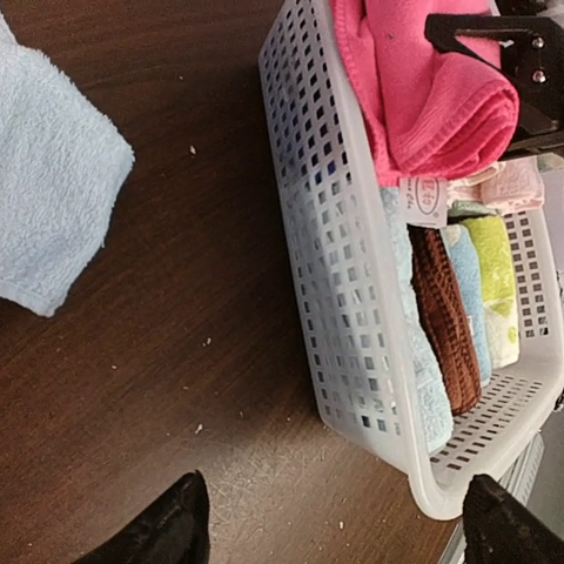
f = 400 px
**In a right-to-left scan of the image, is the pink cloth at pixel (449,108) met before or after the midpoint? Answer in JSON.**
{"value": "before"}

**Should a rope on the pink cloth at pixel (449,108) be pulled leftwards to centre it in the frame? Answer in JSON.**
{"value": "yes"}

